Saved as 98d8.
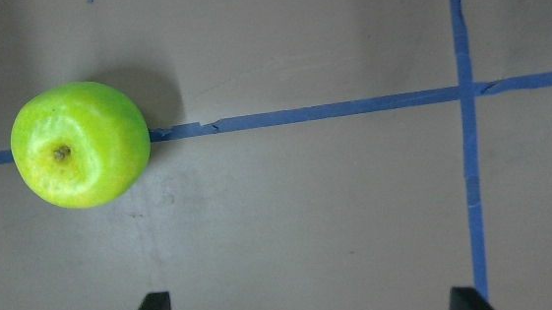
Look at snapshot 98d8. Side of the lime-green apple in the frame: left.
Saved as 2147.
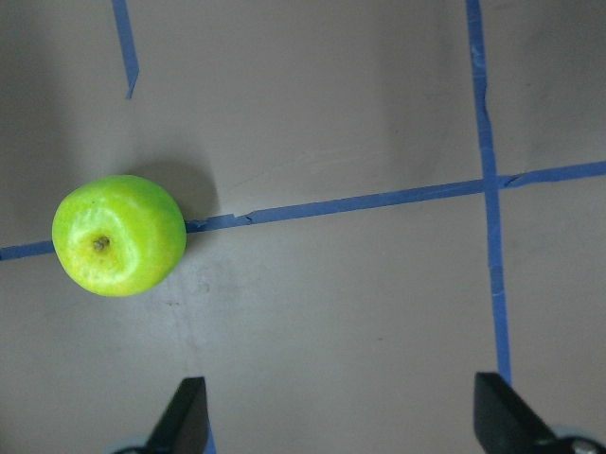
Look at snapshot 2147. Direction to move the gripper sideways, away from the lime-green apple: right.
